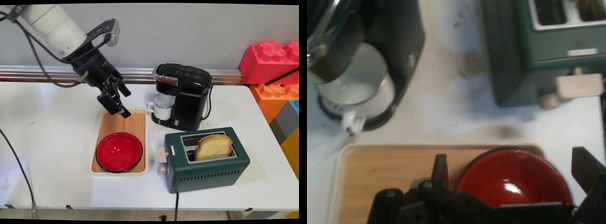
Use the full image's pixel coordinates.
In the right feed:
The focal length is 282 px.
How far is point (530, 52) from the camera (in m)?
0.303
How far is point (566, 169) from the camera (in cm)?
42.8
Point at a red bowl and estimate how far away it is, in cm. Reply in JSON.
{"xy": [515, 179], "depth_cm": 40.4}
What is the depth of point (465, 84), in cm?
45.5
